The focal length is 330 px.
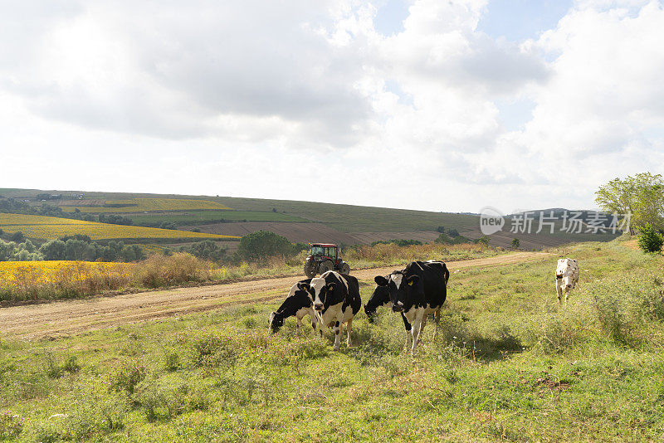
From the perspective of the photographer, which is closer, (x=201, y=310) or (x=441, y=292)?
(x=441, y=292)

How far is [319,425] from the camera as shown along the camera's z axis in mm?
5152

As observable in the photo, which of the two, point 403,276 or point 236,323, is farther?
point 236,323

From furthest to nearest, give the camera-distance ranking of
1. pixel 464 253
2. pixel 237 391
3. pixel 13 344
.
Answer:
1. pixel 464 253
2. pixel 13 344
3. pixel 237 391

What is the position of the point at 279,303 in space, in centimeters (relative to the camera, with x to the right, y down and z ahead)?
(-263, 407, 1664)

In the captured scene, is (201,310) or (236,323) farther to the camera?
(201,310)

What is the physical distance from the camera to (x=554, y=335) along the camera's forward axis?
750 cm

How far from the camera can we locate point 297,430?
199 inches

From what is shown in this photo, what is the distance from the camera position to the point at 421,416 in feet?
17.0

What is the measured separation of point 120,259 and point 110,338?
3619 cm

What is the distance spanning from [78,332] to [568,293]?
60.4 feet

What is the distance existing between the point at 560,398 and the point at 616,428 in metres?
0.76

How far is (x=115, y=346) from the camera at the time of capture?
420 inches

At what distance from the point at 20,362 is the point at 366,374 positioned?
380 inches

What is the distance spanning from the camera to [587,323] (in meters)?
7.76

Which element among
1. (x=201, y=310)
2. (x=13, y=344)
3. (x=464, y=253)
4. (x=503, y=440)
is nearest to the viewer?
(x=503, y=440)

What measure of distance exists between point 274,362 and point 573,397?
6.05m

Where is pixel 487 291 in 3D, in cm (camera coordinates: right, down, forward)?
(767, 346, 1645)

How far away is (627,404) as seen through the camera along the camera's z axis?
4637 mm

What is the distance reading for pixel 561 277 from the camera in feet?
42.7

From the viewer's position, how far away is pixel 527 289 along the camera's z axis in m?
15.9

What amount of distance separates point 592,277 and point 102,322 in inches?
894

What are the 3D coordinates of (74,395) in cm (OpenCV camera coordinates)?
(-544, 367, 705)
